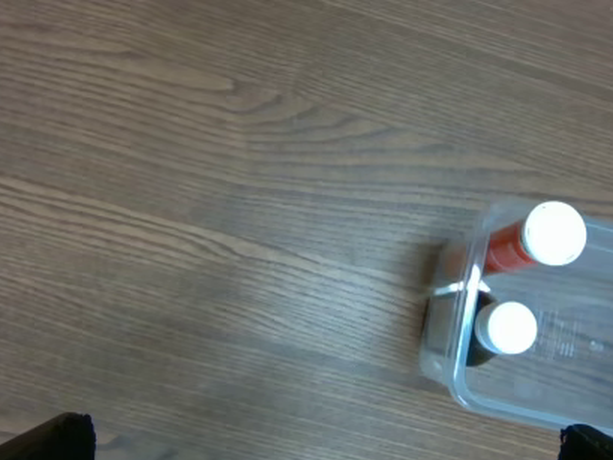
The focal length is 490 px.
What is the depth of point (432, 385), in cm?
38.2
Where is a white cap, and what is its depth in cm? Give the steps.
Pixel: (553, 230)
Edge pixels: (548, 265), (560, 203)
Apparent size = √((560 - 548)² + (265 - 203)²) = 63 px
True size ≈ 3.4 cm
Depth = focal length · true size / apparent size = 490 · 3.4 / 63 = 26.4 cm
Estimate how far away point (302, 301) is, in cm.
37.5
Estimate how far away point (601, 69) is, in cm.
43.4
